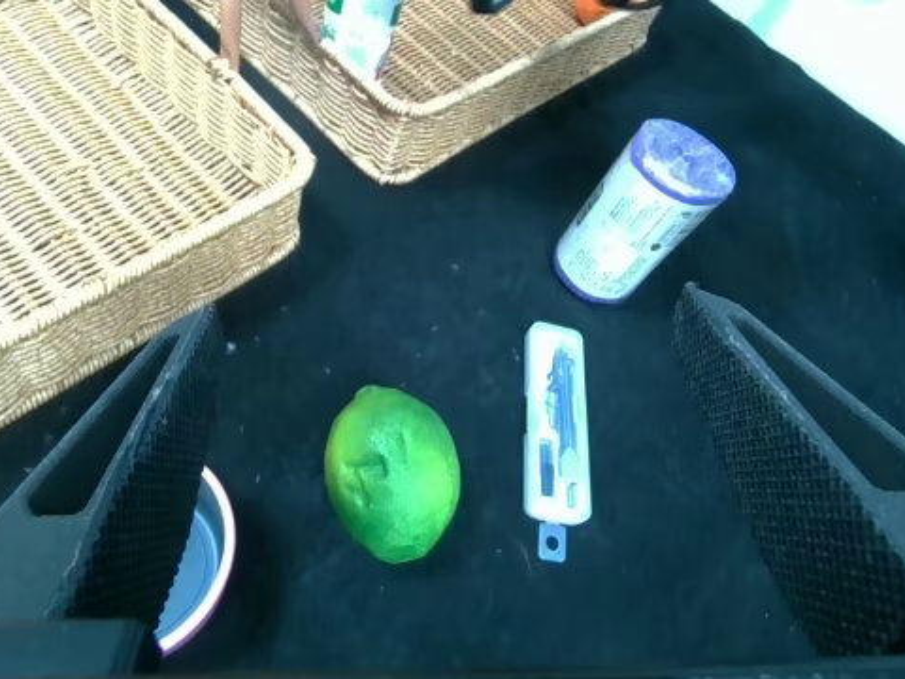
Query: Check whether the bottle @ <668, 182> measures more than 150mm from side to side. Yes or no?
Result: no
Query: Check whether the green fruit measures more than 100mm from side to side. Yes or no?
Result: no
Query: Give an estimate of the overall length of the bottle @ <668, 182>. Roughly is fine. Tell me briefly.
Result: About 122mm, I think.
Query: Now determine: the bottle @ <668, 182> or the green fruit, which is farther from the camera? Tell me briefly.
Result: The bottle sits farther back.
